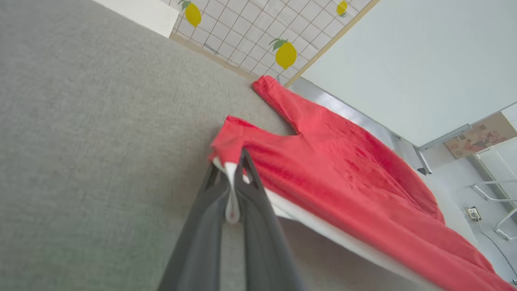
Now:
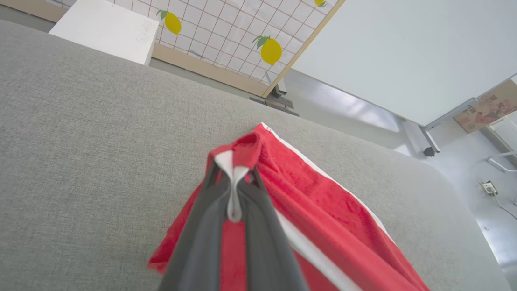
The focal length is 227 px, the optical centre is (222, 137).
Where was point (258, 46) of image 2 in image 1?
[274, 48]
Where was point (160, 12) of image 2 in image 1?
[182, 2]
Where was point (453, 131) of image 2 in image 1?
[442, 156]
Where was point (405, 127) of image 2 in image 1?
[400, 145]
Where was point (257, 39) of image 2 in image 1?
[274, 42]
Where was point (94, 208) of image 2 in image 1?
[146, 177]
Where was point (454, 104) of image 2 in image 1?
[449, 128]
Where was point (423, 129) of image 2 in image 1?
[417, 149]
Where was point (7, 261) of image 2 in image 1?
[56, 224]
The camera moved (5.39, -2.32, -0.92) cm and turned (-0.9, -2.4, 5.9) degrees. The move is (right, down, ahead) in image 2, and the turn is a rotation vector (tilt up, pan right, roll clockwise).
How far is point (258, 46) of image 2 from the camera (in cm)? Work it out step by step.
Match in image 1: (274, 48)
Lens distortion: small
Without the rotation = (274, 48) rotated by (0.9, 2.4, -5.9) degrees = (275, 38)
Parallax in x = 275 - 258 = 17 px
Pixels from centre = 275 - 222 = 53 px
Depth = (focal length × move right - pixels from centre × move ahead) / parallax = (227 × 5.39 - 53 × (-0.92)) / 17 = (1223.53 - (-48.76)) / 17 = 1272.29 / 17 = 74.8 cm
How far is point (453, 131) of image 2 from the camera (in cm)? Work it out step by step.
Match in image 1: (442, 156)
Lens distortion: too large to triangulate
Estimated depth ≈ 176.8 cm
